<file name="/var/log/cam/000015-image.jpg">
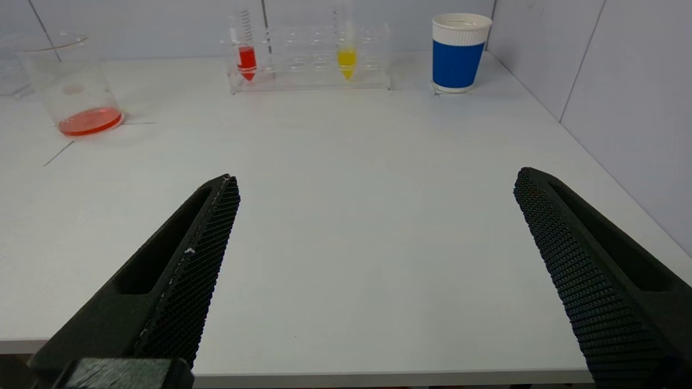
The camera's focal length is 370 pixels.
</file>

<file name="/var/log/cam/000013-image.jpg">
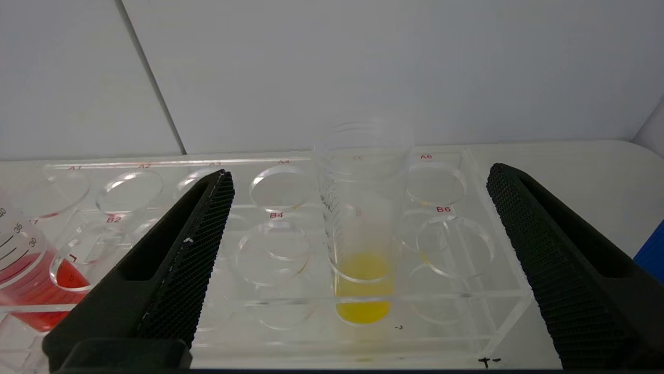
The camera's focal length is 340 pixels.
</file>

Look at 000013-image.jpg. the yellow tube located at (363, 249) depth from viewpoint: 15.2 cm.
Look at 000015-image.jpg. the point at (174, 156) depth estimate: 41.1 cm.
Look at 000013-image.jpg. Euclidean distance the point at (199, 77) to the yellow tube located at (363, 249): 18.4 cm.
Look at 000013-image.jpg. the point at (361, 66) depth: 24.5 cm.
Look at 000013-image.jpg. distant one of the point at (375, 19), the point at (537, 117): The point at (537, 117).
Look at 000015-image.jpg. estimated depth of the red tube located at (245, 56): 52.6 cm.
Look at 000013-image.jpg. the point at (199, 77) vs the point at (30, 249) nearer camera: The point at (30, 249).
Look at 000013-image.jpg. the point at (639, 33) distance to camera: 23.3 cm.
